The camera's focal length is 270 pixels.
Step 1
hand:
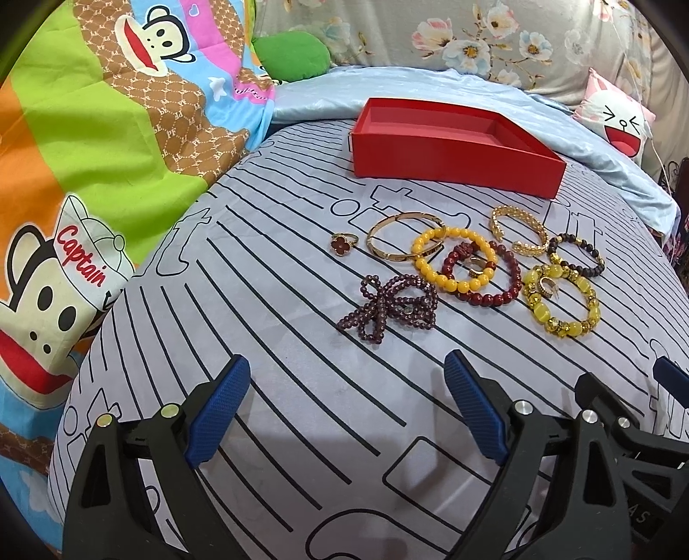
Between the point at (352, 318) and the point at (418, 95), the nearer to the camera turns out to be the point at (352, 318).
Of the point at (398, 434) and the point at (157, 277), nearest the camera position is the point at (398, 434).
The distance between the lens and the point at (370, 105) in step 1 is 389 mm.
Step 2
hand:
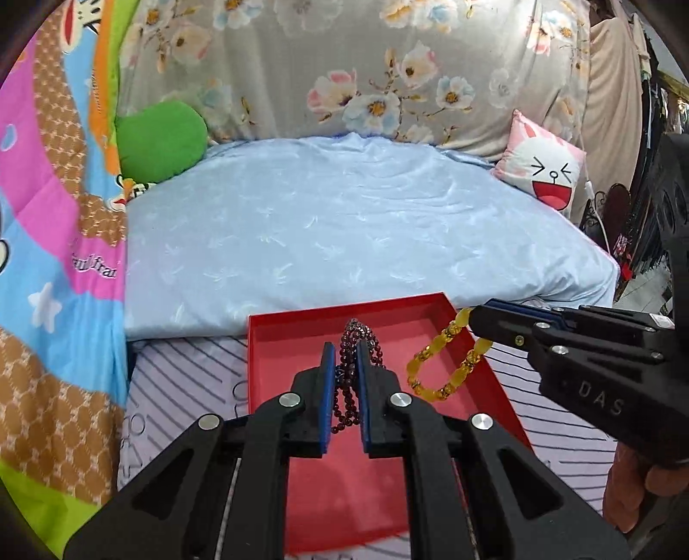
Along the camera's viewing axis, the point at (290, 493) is 178 mm out.
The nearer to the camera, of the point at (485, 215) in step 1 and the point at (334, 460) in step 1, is the point at (334, 460) in step 1.
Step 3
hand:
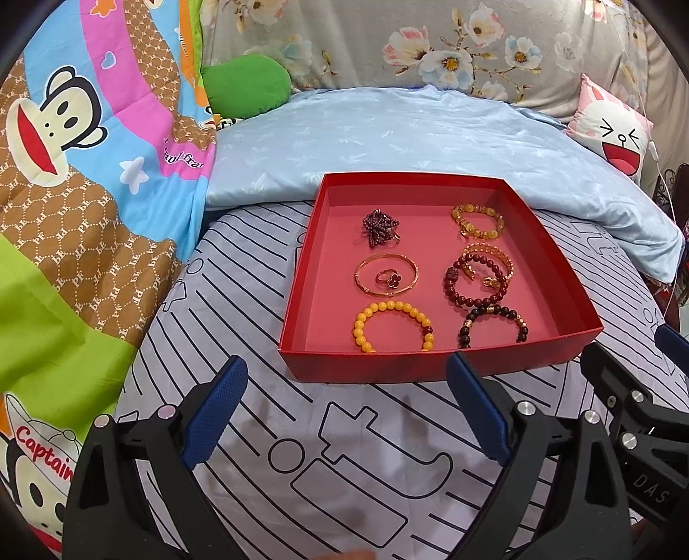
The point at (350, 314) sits 224 mm from the camera.
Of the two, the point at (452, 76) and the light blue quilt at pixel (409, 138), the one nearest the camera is the light blue quilt at pixel (409, 138).
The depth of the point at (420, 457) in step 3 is 140 mm.
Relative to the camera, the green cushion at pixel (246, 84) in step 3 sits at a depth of 663 mm.
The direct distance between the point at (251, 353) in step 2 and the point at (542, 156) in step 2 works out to 1132 mm.
